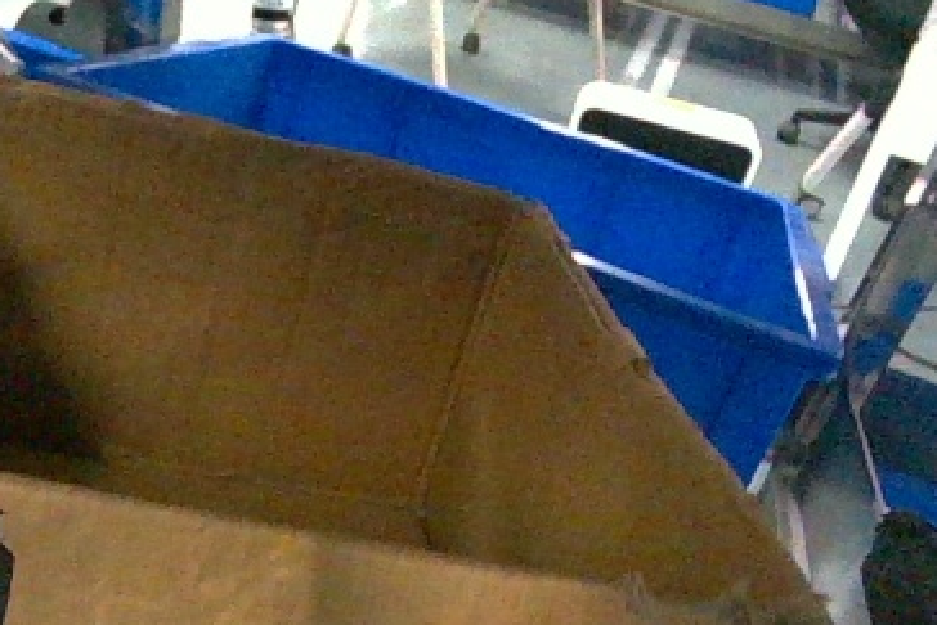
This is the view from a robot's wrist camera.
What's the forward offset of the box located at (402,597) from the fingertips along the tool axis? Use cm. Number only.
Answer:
8.3
